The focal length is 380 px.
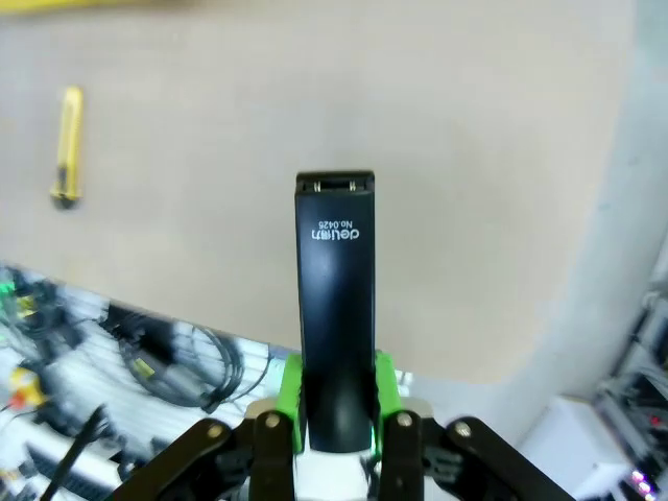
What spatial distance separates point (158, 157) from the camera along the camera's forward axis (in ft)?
1.165

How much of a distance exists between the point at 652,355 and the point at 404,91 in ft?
5.884

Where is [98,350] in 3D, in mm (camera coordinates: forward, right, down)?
(629, -459, 175)

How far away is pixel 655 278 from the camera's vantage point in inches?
53.26

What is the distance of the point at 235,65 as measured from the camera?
32.0 centimetres

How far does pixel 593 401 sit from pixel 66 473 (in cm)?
218.0

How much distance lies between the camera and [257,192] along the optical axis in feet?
1.202

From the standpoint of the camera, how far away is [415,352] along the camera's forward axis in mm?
428

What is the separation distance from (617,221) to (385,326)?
1458mm

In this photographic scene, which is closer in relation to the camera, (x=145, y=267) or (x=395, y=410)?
(x=395, y=410)

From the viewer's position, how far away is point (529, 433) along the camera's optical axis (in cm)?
166.5

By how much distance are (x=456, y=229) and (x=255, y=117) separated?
0.228 meters

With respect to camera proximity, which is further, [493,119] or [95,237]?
[95,237]

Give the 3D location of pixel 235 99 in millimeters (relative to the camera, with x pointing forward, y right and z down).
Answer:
(332, -94, -154)

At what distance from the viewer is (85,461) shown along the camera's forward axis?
0.682 metres

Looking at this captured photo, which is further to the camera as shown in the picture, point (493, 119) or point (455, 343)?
point (455, 343)

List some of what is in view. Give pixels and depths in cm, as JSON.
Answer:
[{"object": "black stapler", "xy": [334, 293], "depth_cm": 12.0}]

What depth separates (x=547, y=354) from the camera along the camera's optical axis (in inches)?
58.95
